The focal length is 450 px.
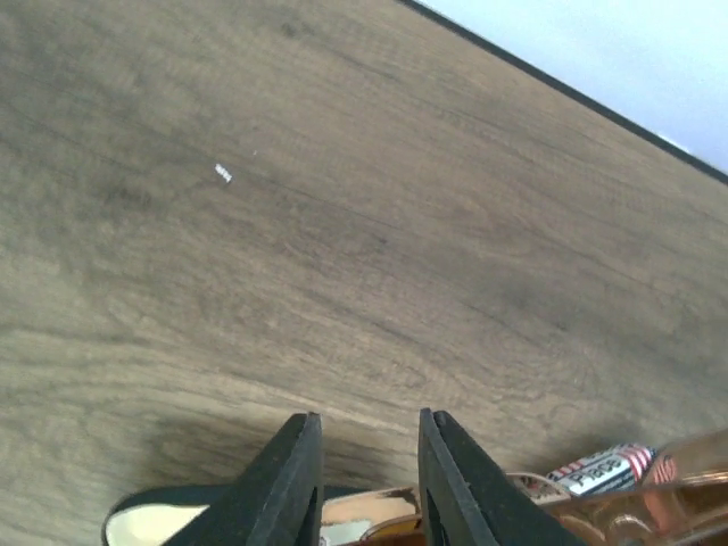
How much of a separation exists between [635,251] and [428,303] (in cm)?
23.2

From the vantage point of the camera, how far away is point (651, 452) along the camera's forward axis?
321mm

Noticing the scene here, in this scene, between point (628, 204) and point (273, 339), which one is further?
point (628, 204)

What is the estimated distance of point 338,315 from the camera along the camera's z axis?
0.310m

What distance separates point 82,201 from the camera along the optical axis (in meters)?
0.276

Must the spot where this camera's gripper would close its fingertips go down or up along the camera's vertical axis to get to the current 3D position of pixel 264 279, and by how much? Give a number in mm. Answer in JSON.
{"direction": "up", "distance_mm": 33}

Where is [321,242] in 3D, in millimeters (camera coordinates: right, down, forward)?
(-34, -24, 321)

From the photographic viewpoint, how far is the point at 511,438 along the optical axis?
1.071 ft

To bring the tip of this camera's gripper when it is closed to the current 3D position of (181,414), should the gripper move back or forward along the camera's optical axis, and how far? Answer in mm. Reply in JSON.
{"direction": "forward", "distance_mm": 166}

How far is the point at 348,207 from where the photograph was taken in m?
0.336

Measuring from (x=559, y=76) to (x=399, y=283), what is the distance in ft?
1.049

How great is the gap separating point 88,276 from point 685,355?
487mm

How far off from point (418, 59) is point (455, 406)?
0.301 meters

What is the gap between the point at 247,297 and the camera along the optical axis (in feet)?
0.961

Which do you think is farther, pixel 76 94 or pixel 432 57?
pixel 432 57

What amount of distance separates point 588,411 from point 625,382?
0.161 ft

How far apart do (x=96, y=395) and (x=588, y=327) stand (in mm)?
367

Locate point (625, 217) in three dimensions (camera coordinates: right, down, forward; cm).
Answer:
(25.0, -5.8, 43.1)

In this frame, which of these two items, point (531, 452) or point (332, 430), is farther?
point (531, 452)

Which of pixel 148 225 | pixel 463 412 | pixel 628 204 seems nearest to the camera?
pixel 148 225

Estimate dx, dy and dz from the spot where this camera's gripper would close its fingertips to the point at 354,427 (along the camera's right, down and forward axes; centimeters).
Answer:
(-1.0, 6.4, 19.7)

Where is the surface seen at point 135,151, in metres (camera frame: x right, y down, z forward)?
(-0.155, -0.083, 0.295)

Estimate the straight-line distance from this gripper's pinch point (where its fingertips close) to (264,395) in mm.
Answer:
200

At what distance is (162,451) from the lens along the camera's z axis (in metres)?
0.253

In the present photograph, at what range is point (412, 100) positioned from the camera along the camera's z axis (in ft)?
1.262

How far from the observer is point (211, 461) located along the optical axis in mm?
260

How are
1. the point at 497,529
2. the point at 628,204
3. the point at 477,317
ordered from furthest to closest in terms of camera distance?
the point at 628,204 > the point at 477,317 > the point at 497,529
